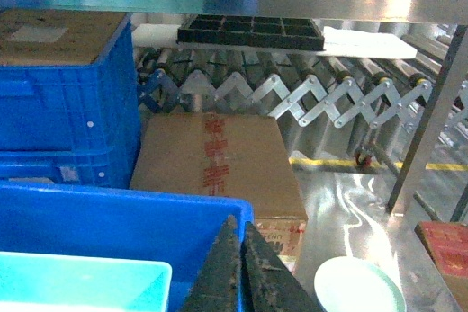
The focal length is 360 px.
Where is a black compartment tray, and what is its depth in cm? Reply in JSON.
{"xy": [251, 32], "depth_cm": 116.6}
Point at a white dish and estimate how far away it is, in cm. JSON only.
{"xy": [359, 295], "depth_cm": 78.0}
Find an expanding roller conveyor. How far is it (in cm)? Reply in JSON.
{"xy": [314, 93], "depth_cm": 108.9}
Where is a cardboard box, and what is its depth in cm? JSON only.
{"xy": [216, 160], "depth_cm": 89.2}
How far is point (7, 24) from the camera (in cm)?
78.4
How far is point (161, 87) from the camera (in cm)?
115.0
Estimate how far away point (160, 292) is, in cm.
50.9
